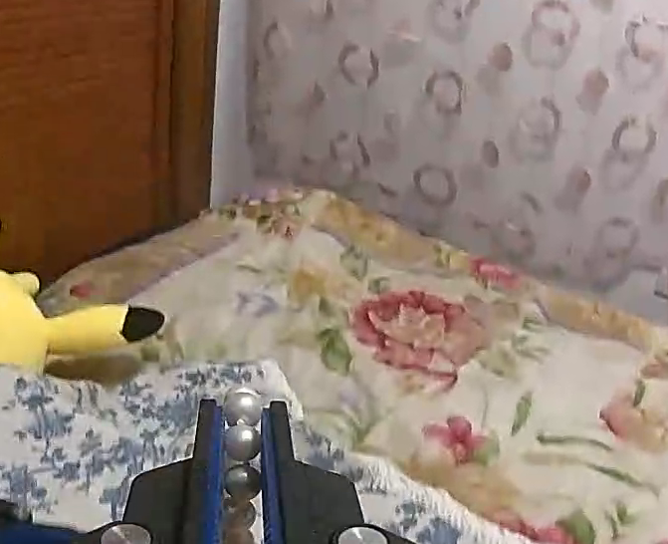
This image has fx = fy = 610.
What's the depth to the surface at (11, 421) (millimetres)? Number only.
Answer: 415
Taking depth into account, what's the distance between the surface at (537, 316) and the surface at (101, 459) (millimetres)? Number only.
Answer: 1026
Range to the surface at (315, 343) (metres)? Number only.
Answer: 1.057
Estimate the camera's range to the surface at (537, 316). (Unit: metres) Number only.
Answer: 1.239
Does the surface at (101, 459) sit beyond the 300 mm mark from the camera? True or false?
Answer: true
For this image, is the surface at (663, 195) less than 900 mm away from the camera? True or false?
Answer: false
